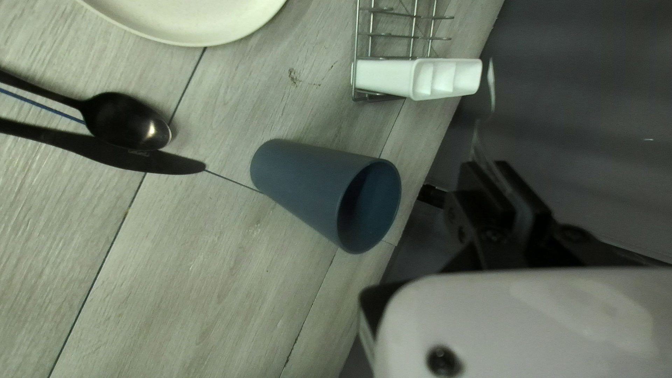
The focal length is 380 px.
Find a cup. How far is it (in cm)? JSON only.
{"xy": [307, 185], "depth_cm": 32.1}
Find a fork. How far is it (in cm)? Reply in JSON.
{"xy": [491, 88], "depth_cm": 72.0}
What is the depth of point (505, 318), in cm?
7.3
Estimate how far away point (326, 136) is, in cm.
47.6
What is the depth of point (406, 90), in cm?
40.4
